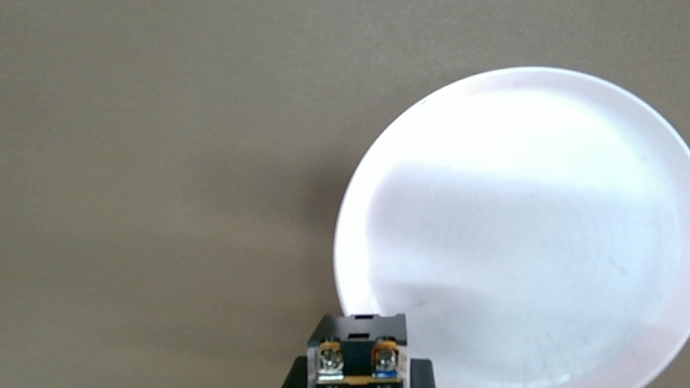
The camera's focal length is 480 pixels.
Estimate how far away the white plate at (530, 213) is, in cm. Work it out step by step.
Physical size ≈ 18.9 cm
Edges: (399, 117), (665, 366)
Apparent size = √((665 − 399)² + (366 − 117)²) = 364 px
Depth = focal length × physical size ÷ apparent size = 480 × 18.9 ÷ 364 = 24.9 cm
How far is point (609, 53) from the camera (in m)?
0.235
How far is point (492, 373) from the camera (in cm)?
26.5
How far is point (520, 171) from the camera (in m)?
0.244
